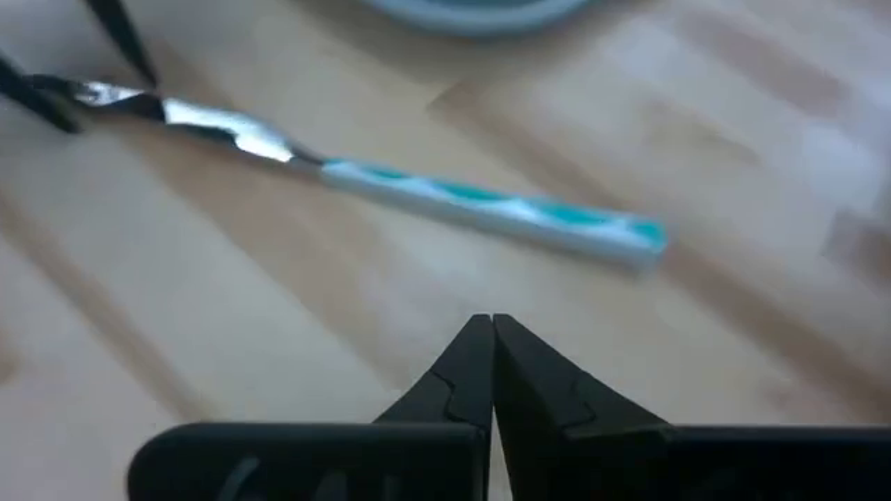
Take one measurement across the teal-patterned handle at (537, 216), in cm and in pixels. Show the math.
True span ≈ 12.4 cm
Edge pixels: (324, 167), (664, 246)
Span in the image = √((664 − 324)² + (246 − 167)²) = 349 px
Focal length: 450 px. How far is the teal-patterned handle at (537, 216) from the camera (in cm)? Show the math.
Depth = focal length × true span / span in the image = 450 × 12.4 / 349 = 16.0 cm
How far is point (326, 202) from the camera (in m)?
0.158
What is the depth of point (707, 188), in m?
0.179
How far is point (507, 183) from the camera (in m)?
0.169
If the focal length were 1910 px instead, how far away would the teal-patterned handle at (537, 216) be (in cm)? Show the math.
Depth = focal length × true span / span in the image = 1910 × 12.4 / 349 = 67.9 cm
